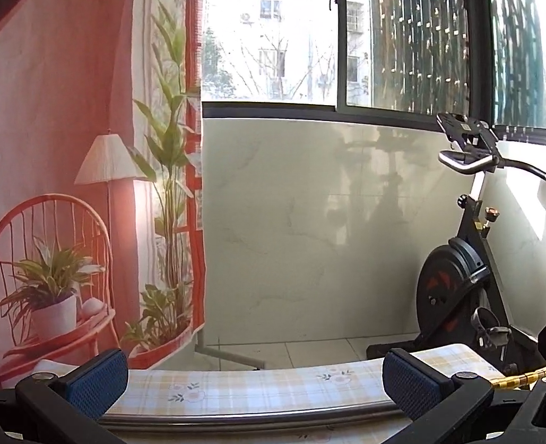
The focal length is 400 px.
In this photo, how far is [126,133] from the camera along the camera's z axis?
99.6 centimetres

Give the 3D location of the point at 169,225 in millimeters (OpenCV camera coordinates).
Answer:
(-328, 8, 1238)

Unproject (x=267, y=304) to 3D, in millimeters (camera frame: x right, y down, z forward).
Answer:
(-22, 350, 1682)

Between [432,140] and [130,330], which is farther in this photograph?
[432,140]

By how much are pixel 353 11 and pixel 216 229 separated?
3.915 ft

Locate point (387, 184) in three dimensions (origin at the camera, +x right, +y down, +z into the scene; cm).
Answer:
(50.3, -17.2, 170.4)

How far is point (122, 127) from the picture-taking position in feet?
3.227

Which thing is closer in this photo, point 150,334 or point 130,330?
point 130,330

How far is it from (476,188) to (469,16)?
41.61 inches

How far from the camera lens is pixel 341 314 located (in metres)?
1.763

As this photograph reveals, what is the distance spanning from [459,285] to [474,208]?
29.2 centimetres

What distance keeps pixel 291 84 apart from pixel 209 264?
84.3 cm

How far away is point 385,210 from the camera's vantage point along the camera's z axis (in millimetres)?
1723

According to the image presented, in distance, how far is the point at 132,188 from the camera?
1.052 m

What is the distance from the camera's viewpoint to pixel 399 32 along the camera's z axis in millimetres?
1765

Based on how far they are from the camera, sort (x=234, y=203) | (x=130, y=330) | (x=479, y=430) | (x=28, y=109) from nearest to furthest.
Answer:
(x=479, y=430)
(x=28, y=109)
(x=130, y=330)
(x=234, y=203)

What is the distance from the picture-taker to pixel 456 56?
1794 mm

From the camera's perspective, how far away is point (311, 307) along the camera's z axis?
172.9cm

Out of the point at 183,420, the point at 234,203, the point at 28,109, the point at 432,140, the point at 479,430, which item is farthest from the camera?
the point at 432,140

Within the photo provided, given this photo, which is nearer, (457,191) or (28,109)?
(28,109)

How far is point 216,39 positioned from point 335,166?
2.414 feet

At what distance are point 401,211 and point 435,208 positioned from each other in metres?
0.191

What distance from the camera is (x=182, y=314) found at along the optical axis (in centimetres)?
133.4
